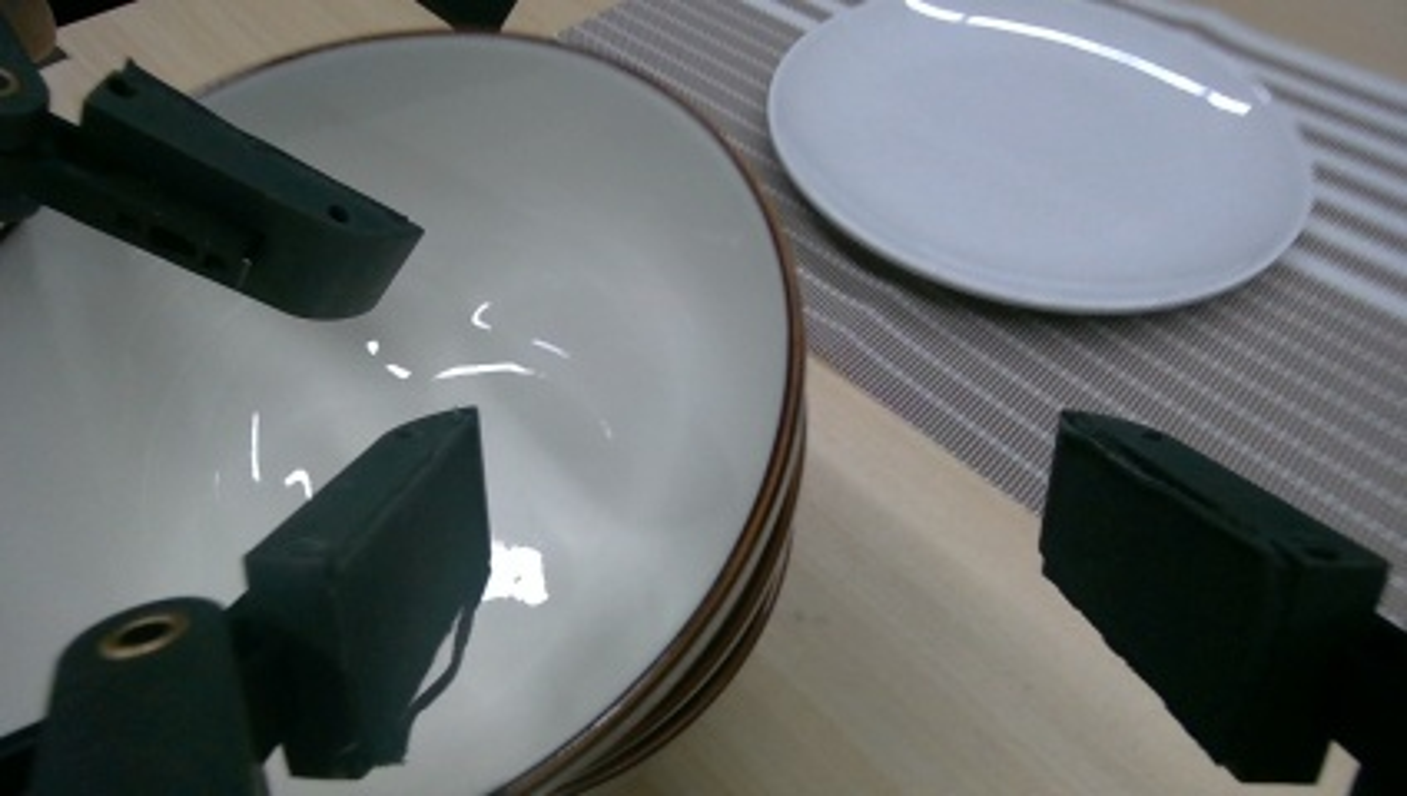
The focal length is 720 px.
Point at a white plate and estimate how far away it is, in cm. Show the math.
Location: (1033, 140)
Edge pixels: (781, 155), (1305, 155)
Size in the image = 1305 - 781 = 524 px
Real size ≈ 19.6 cm
Distance = focal length * real size / size in the image = 720 * 19.6 / 524 = 26.9 cm
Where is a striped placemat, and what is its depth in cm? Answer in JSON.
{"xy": [1262, 373], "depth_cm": 23.1}
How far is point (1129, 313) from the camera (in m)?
0.25
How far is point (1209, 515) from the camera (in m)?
0.07
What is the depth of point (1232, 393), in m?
0.23
